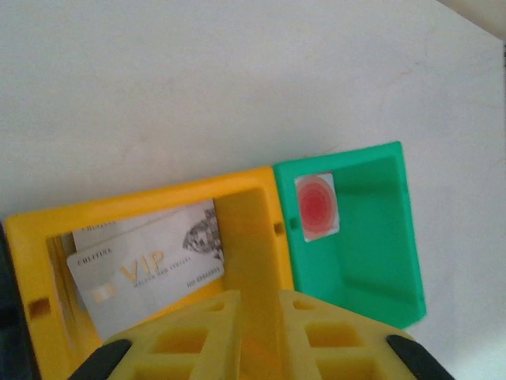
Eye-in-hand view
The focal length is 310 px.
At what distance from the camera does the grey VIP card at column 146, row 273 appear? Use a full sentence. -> The grey VIP card at column 146, row 273 sits 19.2 cm from the camera.
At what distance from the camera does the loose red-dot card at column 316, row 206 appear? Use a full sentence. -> The loose red-dot card at column 316, row 206 sits 27.0 cm from the camera.
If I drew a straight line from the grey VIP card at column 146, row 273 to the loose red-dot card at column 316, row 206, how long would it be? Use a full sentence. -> The vector from the grey VIP card at column 146, row 273 to the loose red-dot card at column 316, row 206 has a length of 14.9 cm.
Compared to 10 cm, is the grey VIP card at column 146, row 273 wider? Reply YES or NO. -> NO
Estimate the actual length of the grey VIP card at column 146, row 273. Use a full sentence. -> Measured along its longest side, the grey VIP card at column 146, row 273 is about 8.6 cm.
